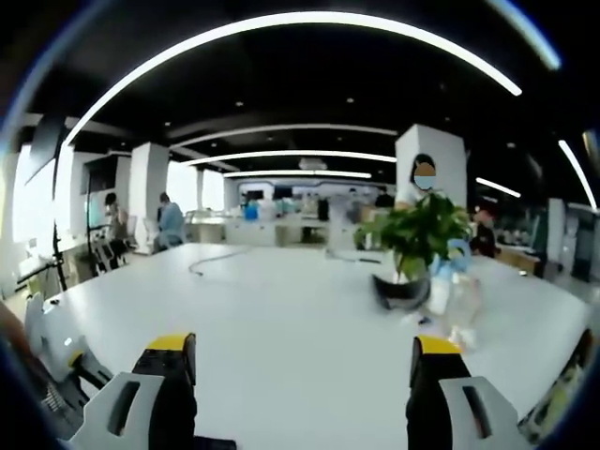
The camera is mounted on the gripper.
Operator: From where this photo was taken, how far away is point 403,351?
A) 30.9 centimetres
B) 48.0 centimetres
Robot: A
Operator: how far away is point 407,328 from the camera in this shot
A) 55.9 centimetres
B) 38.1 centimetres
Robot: B
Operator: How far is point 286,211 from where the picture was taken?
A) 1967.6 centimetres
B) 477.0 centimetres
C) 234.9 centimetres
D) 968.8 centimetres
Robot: B
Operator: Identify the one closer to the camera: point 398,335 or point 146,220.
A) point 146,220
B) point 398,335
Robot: B
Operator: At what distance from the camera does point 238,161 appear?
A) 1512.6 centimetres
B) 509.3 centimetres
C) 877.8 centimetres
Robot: B
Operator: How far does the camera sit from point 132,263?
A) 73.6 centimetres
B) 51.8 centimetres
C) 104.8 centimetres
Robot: A
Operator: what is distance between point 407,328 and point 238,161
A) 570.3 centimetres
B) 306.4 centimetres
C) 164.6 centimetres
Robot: A
